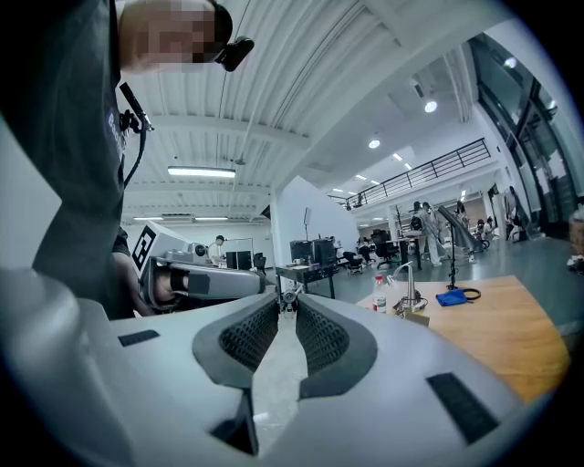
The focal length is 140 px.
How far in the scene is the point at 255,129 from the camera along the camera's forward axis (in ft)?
5.217

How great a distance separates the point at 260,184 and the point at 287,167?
3.733 feet

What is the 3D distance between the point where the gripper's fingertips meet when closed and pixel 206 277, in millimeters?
74

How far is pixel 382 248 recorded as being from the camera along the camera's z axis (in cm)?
340.9

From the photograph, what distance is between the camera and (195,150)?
1.829 metres

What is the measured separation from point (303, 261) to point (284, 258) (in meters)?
0.889

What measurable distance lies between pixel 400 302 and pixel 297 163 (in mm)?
2444

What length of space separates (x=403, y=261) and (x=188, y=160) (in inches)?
193.86

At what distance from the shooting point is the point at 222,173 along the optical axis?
2.151 meters

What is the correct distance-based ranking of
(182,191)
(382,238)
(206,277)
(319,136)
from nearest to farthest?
(206,277) → (319,136) → (182,191) → (382,238)

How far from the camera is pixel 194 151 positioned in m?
1.859

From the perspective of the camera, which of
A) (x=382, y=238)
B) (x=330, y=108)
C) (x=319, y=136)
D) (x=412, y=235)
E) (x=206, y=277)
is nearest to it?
(x=206, y=277)

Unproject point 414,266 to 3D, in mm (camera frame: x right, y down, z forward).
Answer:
(2757, 822, 2431)

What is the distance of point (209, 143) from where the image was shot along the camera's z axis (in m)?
1.781

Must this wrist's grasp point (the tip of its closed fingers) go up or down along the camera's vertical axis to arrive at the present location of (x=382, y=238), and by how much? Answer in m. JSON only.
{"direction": "down", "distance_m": 0.184}

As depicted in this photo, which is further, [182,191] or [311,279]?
[182,191]

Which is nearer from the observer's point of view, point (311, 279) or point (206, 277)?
point (206, 277)

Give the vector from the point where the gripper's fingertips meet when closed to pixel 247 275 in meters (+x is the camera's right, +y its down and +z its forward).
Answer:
(-0.035, -0.010, 0.019)

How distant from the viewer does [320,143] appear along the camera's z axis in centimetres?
188.7

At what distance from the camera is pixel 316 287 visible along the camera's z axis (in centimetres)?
266.5

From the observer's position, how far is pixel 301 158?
2.231m

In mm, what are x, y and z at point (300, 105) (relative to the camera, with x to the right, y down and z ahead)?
(114, -1608, 1409)

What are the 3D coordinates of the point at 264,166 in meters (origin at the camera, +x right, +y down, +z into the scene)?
(-0.583, -1.349, 2.729)

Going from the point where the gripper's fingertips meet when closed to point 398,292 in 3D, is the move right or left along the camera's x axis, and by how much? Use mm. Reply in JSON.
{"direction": "right", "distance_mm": 761}

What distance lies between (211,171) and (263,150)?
970 mm

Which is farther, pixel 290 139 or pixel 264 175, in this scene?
pixel 264 175

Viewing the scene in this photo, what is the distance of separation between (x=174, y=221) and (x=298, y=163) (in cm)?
447.1
